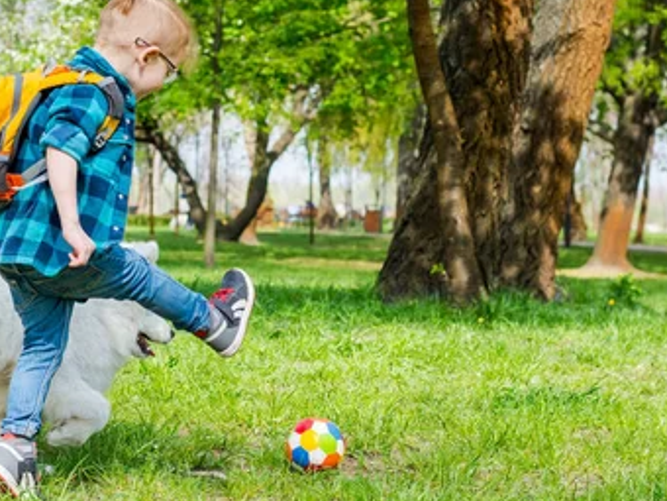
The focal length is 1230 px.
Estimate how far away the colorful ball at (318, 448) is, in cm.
471.5
